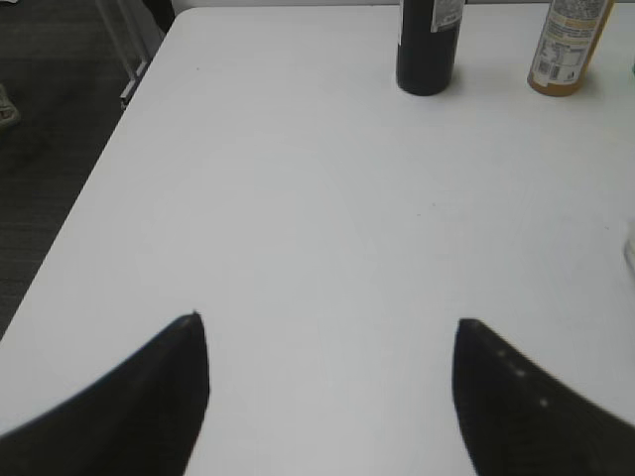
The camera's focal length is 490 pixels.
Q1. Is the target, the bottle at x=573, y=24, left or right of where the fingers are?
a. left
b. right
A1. b

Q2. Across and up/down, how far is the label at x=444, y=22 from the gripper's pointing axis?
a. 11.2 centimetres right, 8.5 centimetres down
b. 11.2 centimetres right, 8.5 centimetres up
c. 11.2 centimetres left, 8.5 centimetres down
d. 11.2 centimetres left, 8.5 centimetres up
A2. b

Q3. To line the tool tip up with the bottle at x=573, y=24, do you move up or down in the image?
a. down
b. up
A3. b

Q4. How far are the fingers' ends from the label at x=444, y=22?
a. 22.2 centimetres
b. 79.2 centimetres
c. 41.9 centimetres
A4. c

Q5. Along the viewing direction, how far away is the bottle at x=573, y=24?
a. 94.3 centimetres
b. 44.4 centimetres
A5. b

